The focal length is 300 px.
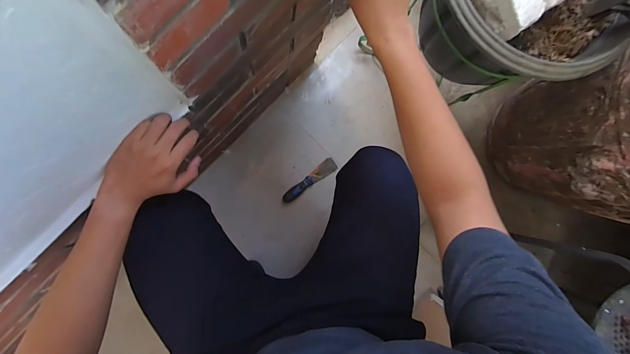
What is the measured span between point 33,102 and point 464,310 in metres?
0.46

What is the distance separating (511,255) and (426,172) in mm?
146

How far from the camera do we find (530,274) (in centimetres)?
30.6

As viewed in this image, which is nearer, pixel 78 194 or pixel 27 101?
pixel 27 101

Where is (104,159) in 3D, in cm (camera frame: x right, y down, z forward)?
(-31.2, -2.6, 43.5)

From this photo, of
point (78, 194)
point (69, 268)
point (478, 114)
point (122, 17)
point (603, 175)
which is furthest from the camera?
point (478, 114)

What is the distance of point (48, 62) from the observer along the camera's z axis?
0.24m

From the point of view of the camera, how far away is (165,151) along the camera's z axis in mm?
440

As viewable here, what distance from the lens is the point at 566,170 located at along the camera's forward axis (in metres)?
0.68

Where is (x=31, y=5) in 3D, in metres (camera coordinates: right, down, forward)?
(-0.195, -0.118, 0.203)

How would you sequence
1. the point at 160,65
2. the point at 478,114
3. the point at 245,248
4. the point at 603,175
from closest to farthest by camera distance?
the point at 160,65 → the point at 603,175 → the point at 245,248 → the point at 478,114

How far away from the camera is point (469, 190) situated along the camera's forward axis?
397 mm

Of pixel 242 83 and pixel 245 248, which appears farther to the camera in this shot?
pixel 245 248

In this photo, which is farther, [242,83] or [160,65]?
[242,83]

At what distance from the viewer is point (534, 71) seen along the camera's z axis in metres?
0.49

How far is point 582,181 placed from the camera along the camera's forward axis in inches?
24.90

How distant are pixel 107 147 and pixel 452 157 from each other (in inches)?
18.90

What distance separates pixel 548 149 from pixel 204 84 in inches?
30.83

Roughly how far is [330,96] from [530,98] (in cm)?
54.0

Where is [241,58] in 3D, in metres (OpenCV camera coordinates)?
(-0.125, -0.200, 0.503)

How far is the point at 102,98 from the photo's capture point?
33.2 cm

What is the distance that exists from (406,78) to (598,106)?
49.0 cm

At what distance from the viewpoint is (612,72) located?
1.931 ft
